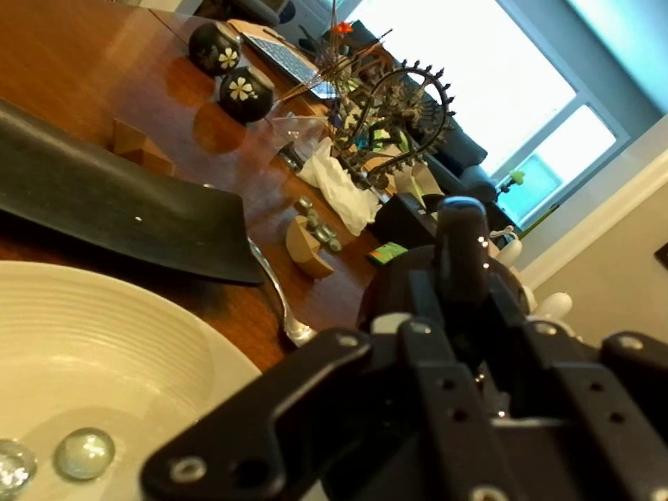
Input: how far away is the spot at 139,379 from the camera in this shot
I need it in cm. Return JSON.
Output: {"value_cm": 25.5}
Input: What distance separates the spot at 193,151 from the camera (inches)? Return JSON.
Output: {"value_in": 19.8}
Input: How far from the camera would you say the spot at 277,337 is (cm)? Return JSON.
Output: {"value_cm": 39.0}
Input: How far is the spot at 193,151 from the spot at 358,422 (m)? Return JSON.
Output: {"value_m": 0.431}
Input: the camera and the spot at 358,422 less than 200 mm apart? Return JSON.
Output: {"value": true}
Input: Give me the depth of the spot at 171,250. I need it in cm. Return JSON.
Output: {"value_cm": 33.0}
